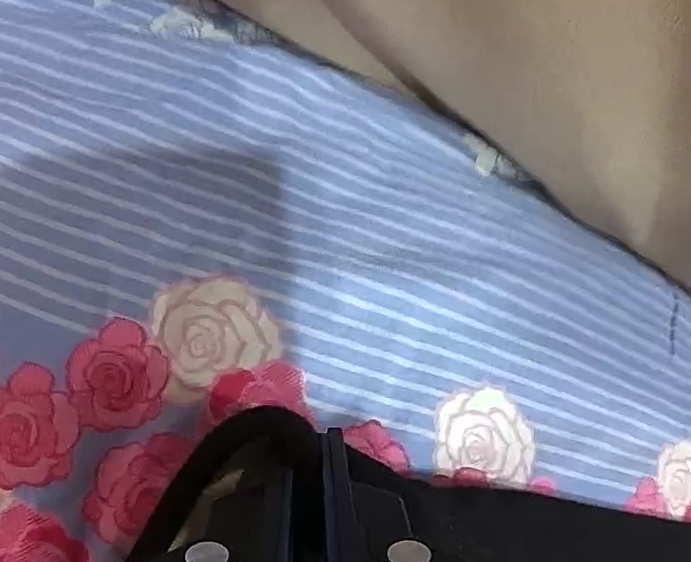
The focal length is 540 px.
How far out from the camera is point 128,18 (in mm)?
167

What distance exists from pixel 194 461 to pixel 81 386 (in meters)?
0.036

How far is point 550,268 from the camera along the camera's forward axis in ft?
0.620

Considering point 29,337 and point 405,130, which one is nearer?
point 29,337

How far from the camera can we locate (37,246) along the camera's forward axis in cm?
13.4

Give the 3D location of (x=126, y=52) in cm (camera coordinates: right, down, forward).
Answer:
(-7.4, -7.9, 16.3)

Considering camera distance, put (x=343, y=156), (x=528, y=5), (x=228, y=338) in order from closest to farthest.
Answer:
1. (x=528, y=5)
2. (x=228, y=338)
3. (x=343, y=156)

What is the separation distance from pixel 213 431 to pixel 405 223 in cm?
8.9

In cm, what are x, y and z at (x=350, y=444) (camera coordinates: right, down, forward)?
(0.2, 4.5, 14.4)

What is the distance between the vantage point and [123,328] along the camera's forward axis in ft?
0.444

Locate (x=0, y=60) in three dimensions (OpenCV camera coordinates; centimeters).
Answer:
(-11.7, -7.9, 14.8)

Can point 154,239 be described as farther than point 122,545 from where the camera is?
Yes

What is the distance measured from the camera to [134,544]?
0.114 meters

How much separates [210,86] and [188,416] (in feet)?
0.349

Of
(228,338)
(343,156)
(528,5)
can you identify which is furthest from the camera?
(343,156)

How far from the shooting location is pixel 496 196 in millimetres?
192

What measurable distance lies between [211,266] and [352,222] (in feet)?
0.152

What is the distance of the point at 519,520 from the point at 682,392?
0.327 ft

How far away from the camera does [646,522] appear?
16.4cm

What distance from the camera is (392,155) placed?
0.599ft

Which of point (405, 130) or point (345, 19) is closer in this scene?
point (345, 19)

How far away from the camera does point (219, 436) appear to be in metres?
0.129

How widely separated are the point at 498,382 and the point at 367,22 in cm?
11.9
